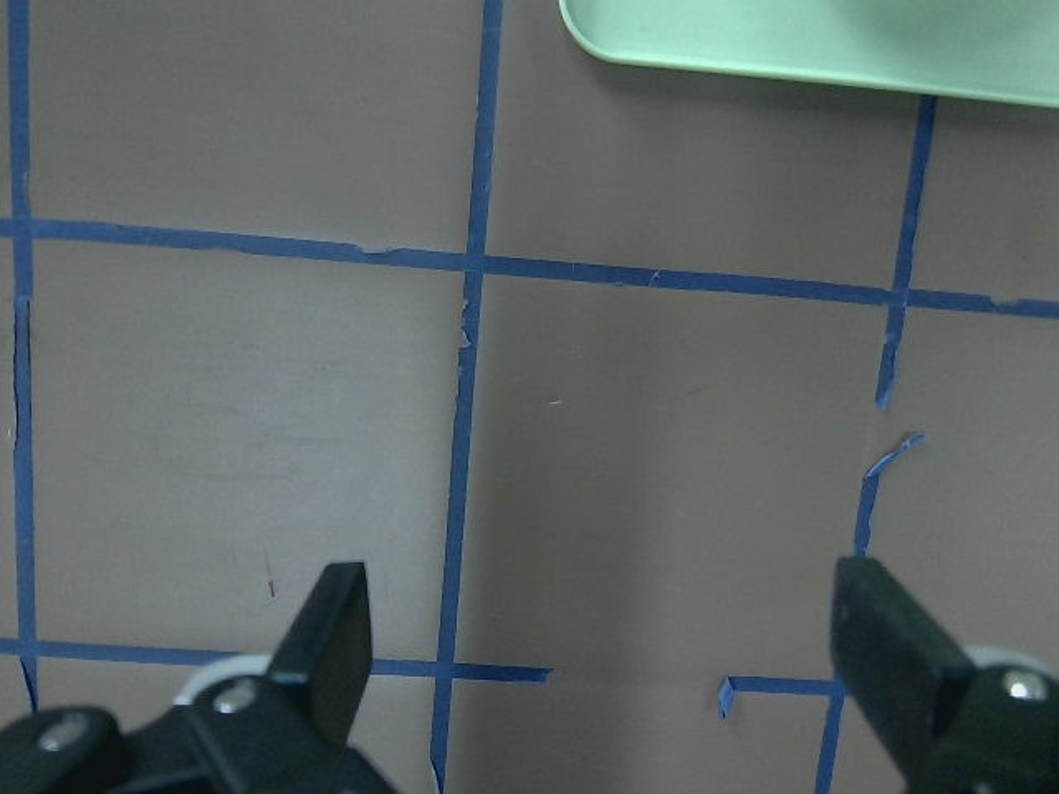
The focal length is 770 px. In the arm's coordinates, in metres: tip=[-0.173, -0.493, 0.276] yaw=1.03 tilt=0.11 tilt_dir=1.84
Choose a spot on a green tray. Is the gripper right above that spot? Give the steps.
Green tray: pixel (953, 48)
Spot straight below the gripper: (538, 400)
Error right in the picture ≈ 0.226 m
Error up in the picture ≈ 0.188 m
Picture right, in the arm's axes = (cos(yaw), sin(yaw)) = (cos(1.03), sin(1.03)) = (0.515, 0.857)
Picture up, in the arm's axes = (-sin(yaw), cos(yaw)) = (-0.857, 0.515)
Move = error right · picture right + error up · picture up = 0.226 · (0.515, 0.857) + 0.188 · (-0.857, 0.515) = (-0.045, 0.291) m
New position = tip + move = (-0.173, -0.493) + (-0.045, 0.291) = (-0.218, -0.202) m
Distance to move = √((-0.045)² + 0.291²) = 0.294 m
Lined up (within 0.02 m)? 0.294 ≥ 0.02, so no
